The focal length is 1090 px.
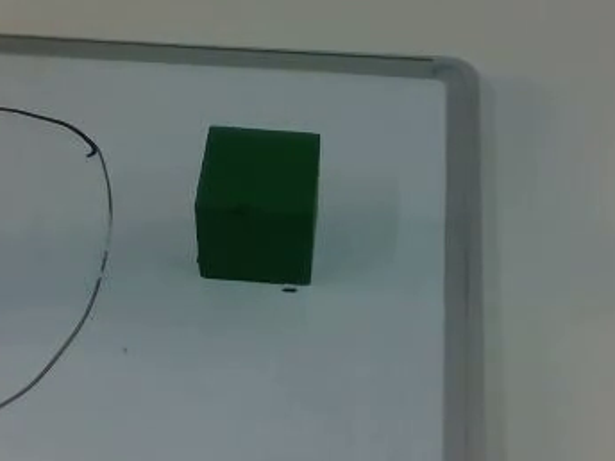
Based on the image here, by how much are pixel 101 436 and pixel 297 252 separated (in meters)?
0.114

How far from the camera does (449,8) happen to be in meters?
0.640

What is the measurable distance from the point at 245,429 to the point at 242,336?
0.048 metres

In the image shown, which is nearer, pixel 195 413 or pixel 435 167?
pixel 195 413

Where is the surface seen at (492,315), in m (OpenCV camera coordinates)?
(0.082, 0.038, 0.481)

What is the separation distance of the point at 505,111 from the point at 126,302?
0.746 feet

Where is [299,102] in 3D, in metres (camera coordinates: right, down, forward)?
(-0.004, -0.067, 0.577)

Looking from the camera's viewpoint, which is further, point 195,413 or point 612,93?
point 612,93

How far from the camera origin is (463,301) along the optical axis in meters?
0.484

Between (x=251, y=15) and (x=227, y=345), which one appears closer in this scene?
(x=227, y=345)

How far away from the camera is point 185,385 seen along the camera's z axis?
45.0 cm

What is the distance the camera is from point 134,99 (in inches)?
22.76

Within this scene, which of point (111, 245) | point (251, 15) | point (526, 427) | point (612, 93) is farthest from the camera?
point (251, 15)

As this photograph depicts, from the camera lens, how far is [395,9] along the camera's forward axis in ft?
2.097

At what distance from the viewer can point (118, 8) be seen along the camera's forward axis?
0.638 metres

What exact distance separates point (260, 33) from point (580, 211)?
8.31 inches

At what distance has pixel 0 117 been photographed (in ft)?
1.857

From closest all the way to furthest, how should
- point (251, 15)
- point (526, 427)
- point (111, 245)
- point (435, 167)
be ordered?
point (526, 427), point (111, 245), point (435, 167), point (251, 15)

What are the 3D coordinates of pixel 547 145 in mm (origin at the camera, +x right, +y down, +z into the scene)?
(122, -43, 558)

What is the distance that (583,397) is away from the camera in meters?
0.451

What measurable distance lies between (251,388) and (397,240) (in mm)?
108

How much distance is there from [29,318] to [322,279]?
0.131m

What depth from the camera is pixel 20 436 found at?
17.00 inches
